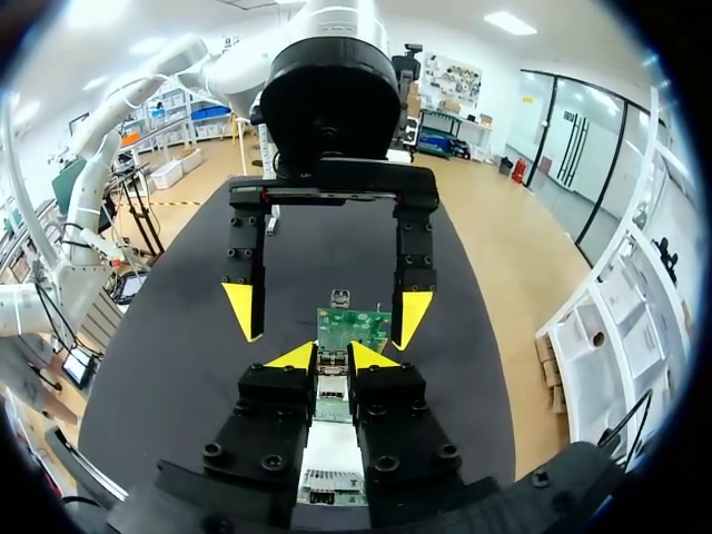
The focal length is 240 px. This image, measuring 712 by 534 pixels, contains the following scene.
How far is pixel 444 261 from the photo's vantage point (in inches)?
17.85

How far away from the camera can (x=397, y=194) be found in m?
0.134

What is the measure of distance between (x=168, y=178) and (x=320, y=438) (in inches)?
128.16

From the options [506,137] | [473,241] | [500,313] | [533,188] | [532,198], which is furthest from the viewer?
[506,137]

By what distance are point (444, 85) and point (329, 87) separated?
4.475 meters

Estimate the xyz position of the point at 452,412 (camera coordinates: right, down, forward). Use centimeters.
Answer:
(15.0, 20.7, 24.2)

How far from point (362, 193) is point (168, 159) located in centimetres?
394.1

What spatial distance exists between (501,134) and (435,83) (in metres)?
1.667

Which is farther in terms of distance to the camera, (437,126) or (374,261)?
(437,126)

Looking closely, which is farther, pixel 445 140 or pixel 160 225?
pixel 445 140

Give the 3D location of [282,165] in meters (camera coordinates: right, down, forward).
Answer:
(-0.037, -0.059, 0.136)

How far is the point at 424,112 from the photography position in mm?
3170

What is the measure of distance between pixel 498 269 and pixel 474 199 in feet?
3.741

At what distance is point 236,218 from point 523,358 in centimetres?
157.4

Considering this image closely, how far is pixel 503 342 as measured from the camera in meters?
1.094

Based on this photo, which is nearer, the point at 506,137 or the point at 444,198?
the point at 444,198

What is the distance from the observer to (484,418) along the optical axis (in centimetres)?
22.7

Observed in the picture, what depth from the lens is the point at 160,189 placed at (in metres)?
2.304

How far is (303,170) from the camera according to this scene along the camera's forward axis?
135 mm

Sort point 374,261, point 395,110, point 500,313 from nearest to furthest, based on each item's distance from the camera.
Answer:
1. point 395,110
2. point 374,261
3. point 500,313

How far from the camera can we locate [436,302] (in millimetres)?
380

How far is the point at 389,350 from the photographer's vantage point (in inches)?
12.37

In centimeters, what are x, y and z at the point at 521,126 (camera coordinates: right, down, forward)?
(346.3, -255.5, 295.6)
